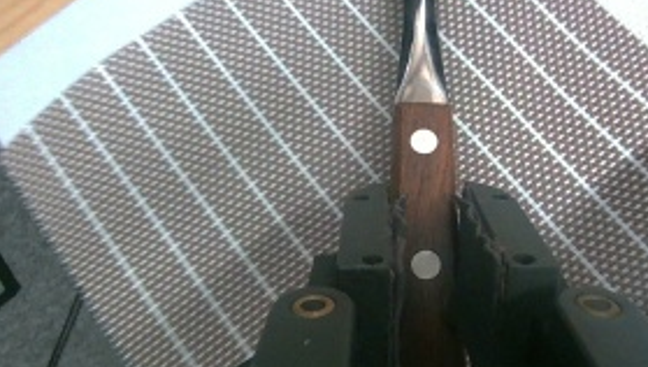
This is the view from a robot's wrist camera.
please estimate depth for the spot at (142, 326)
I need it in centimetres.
About 13.0 centimetres.
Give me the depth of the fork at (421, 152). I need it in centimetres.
Somewhere near 10.2 centimetres.
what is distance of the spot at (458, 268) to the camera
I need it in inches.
Roughly 3.5 inches from the viewpoint.
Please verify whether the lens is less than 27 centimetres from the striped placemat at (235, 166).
Yes.
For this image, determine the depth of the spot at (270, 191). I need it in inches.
The camera is 5.2 inches from the spot at (270, 191).
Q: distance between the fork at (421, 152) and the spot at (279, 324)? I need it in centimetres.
About 4.9 centimetres apart.
